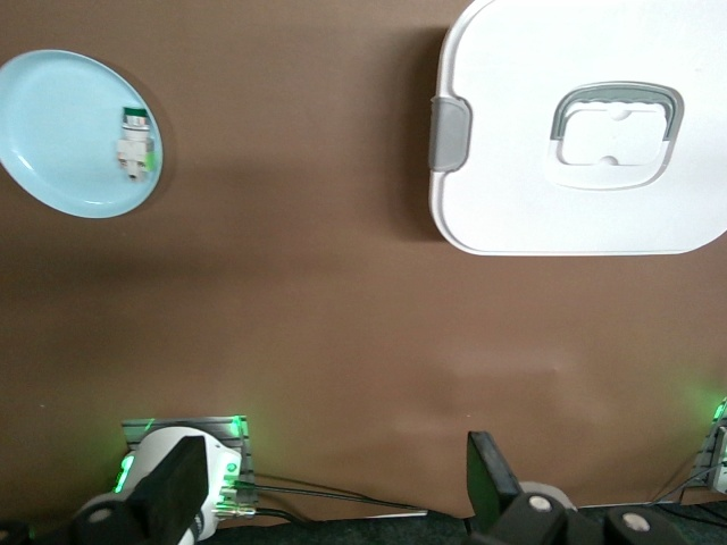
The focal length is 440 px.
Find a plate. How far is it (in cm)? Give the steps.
Pixel: (57, 125)
Opposite edges: (81, 55), (81, 217)
Apparent span = 217 − 55 = 162 px
Physical span ≈ 18.5 cm
Depth = focal length × physical span ÷ apparent span = 440 × 18.5 ÷ 162 = 50.2 cm
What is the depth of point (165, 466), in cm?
12.7
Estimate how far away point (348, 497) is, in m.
0.81
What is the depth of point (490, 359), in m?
0.69
